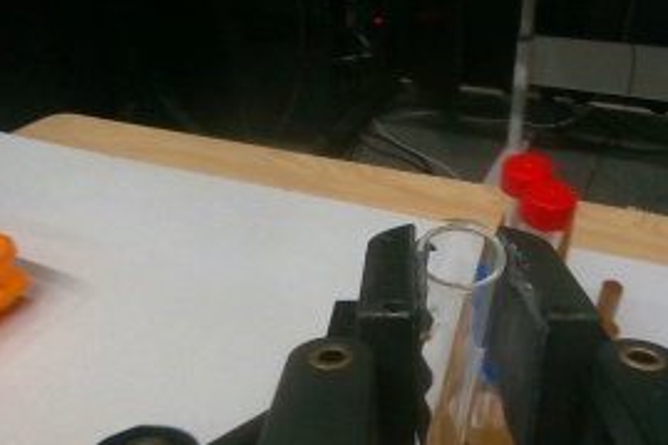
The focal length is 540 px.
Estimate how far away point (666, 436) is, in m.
0.056
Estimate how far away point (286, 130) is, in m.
1.672
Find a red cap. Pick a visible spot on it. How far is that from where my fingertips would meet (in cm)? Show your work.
Where the fingertips would meet: at (444, 277), depth ≈ 11.2 cm
Red cap: at (550, 197), depth ≈ 20.1 cm
Ahead = object depth - fingertip depth = 20.1 - 11.2 = 8.9 cm
Right of the fingertips ≈ 4.6 cm
Down from the fingertips ≈ -2.4 cm
Distance = √(ahead² + right² + down²) = √(8.9² + 4.6² + (-2.4)²) = 10.3 cm
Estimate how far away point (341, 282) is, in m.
0.366
